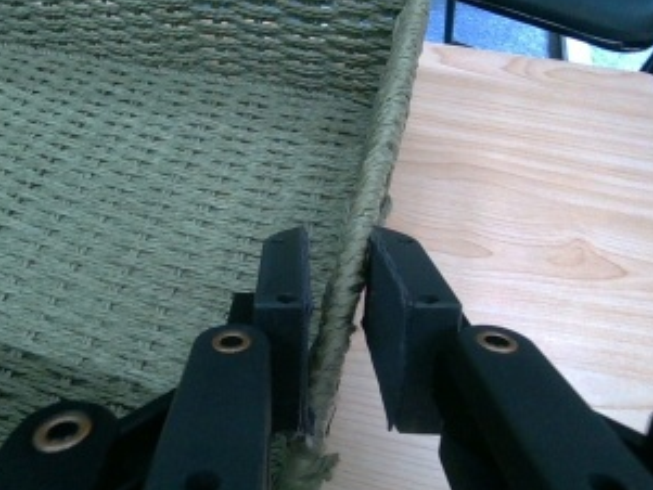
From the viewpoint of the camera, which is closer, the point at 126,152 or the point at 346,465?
the point at 346,465

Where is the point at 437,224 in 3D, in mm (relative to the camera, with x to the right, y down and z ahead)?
(58, -11, 256)

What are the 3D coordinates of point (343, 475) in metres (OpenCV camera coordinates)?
(0.006, 0.089, 0.181)

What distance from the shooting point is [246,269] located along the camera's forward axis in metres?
0.228

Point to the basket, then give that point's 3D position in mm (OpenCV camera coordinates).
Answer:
(103, 152), at (-132, -55, 269)

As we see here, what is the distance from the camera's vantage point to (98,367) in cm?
19.7

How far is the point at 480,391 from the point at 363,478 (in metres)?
0.136

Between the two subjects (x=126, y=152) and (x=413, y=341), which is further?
(x=126, y=152)

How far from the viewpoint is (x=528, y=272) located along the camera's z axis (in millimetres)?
242

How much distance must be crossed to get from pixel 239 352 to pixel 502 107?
0.299 metres

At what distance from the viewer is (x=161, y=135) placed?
10.93 inches

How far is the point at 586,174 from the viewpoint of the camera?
28.7 cm

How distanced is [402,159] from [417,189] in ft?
0.082

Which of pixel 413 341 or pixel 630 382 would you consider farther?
pixel 630 382

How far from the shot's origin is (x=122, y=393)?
19.1cm

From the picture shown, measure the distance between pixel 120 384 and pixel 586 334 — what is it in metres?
0.210

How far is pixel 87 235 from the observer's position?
0.772 ft

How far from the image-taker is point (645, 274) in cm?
24.7
